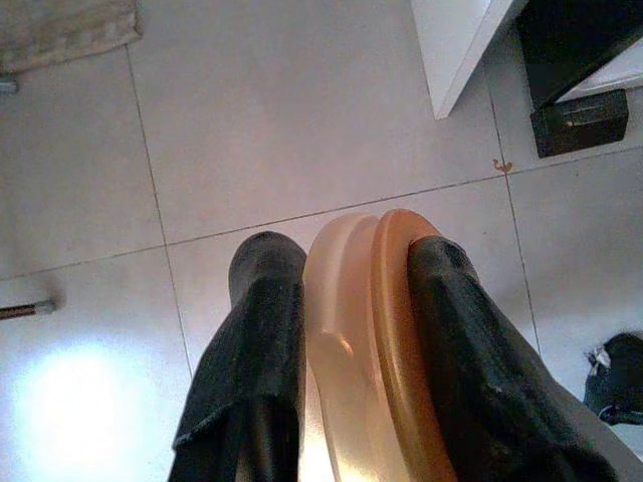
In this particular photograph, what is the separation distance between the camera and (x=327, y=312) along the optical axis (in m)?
0.078

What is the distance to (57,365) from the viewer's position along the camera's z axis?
749 millimetres

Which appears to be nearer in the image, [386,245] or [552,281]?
[386,245]

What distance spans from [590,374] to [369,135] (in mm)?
491

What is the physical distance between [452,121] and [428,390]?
618 mm

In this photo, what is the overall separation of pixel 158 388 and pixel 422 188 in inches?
22.46

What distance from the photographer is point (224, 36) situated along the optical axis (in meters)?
0.684

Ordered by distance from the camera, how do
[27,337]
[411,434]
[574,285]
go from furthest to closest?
[27,337]
[574,285]
[411,434]

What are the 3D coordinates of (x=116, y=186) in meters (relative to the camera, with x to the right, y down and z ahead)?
(-0.372, -0.095, 0.720)

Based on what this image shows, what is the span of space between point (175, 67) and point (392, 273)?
74.1cm

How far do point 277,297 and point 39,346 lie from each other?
880mm

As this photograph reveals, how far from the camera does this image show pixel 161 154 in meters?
0.706

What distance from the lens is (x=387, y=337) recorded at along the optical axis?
2.75 inches

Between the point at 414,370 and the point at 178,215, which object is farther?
the point at 178,215

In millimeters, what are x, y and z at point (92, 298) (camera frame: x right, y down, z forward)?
(-421, 108, 733)

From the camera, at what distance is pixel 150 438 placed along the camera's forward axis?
0.726 metres

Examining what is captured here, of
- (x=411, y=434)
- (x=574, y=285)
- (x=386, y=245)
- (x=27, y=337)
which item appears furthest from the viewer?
(x=27, y=337)

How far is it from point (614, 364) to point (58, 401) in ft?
3.094

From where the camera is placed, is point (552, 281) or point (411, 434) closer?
point (411, 434)

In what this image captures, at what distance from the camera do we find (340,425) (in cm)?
7.7

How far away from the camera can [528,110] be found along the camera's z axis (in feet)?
1.966

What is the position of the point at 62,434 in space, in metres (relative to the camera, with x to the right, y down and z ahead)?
(-0.491, 0.365, 0.755)

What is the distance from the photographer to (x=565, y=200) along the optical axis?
601 millimetres
